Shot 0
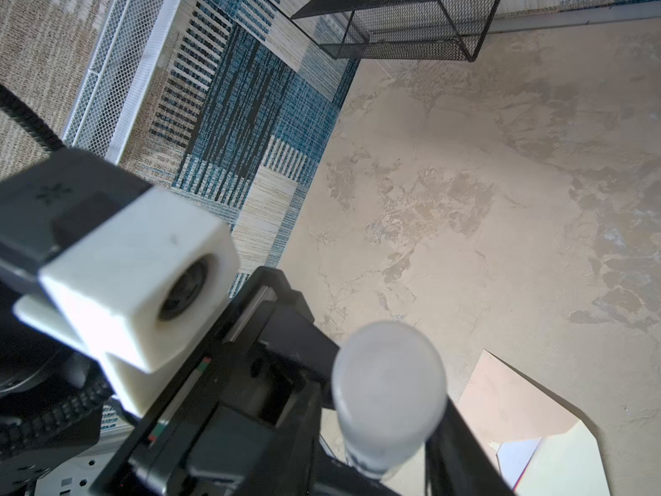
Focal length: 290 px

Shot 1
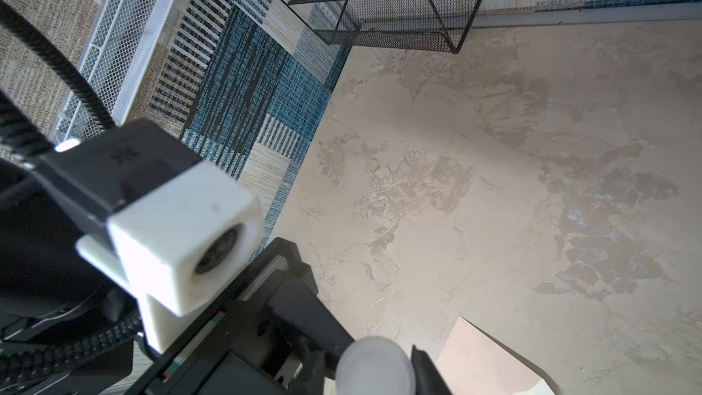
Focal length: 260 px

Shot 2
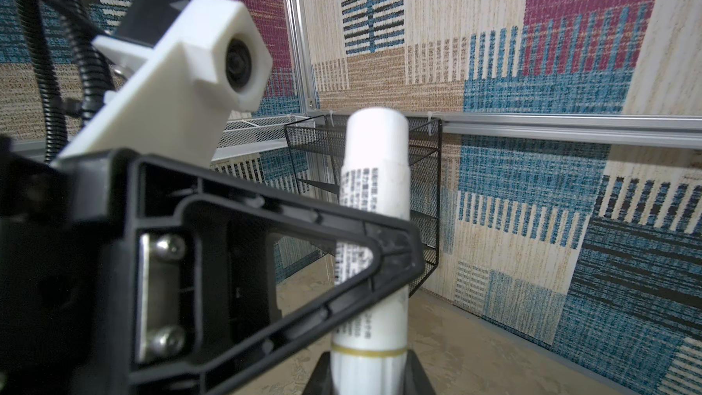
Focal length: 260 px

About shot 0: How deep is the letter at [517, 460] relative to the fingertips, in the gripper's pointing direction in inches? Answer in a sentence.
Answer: The remaining forward travel before the fingers are even with the letter at [517, 460] is 4.7 inches.
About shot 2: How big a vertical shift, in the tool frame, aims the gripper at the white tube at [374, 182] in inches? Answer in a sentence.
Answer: In the tool frame, the up-or-down offset from the tool line to the white tube at [374, 182] is 2.3 inches up.
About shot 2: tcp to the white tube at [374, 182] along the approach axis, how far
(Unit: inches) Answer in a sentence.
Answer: Moving straight along its axis, the tool tip reaches the level of the white tube at [374, 182] after 0.7 inches.
